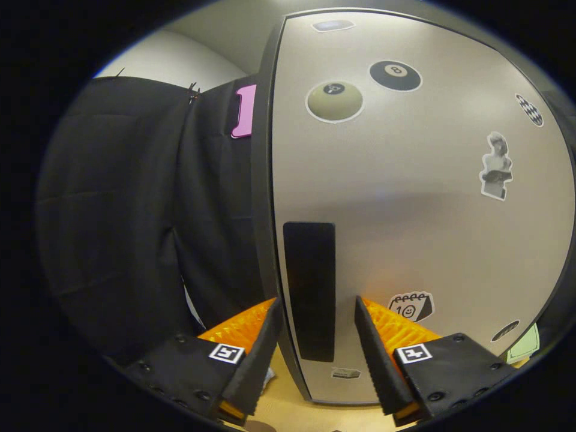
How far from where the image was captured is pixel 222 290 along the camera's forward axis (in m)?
0.792

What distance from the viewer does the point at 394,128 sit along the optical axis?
0.104 m

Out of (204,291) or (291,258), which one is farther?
(204,291)

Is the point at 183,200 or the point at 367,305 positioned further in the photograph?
the point at 183,200

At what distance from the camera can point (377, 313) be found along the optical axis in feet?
0.313

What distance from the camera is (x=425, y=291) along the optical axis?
0.108m

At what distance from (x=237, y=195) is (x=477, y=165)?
772 millimetres

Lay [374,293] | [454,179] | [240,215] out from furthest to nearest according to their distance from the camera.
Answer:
1. [240,215]
2. [374,293]
3. [454,179]

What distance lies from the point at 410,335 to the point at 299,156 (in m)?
0.144

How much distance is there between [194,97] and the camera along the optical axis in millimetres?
790

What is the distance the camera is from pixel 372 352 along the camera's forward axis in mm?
65

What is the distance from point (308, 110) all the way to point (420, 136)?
0.085 m

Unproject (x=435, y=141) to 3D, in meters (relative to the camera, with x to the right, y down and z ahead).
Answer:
(0.099, -0.061, 0.094)

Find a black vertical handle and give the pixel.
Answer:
(308,264)

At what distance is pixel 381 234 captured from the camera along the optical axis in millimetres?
116

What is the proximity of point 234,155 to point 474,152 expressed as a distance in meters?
0.827

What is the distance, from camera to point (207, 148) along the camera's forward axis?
2.609 ft

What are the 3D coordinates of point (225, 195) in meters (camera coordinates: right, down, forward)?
(-0.266, -0.098, 0.774)
